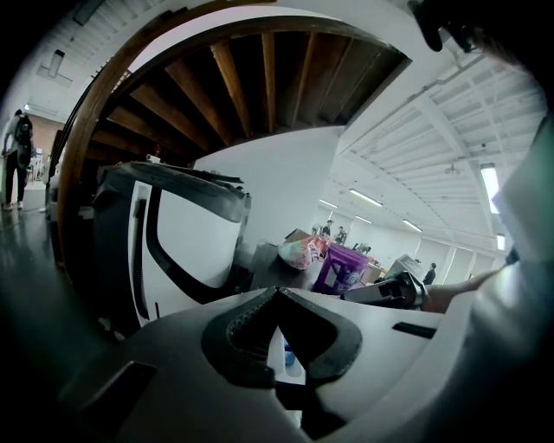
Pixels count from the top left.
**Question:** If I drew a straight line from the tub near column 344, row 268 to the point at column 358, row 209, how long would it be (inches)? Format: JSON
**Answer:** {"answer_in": 203.5}

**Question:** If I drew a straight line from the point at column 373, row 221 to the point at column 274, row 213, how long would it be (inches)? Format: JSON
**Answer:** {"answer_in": 190.3}

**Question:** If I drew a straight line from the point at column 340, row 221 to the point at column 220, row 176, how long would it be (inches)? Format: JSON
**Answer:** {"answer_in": 208.0}

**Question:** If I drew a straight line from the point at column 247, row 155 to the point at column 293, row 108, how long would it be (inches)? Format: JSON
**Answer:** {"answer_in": 30.3}

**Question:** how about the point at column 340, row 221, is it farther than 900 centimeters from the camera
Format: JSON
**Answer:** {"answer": false}

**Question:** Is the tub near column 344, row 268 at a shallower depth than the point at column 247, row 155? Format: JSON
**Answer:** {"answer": true}

